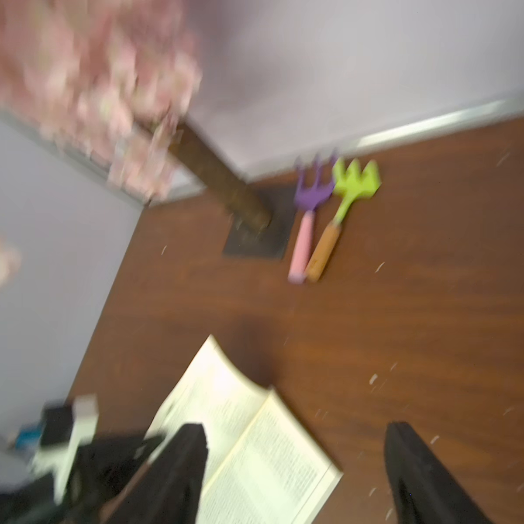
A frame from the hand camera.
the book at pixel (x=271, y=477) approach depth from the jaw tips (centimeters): 14.6
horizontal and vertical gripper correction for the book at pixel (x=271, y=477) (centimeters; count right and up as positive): (-1.5, -28.4)
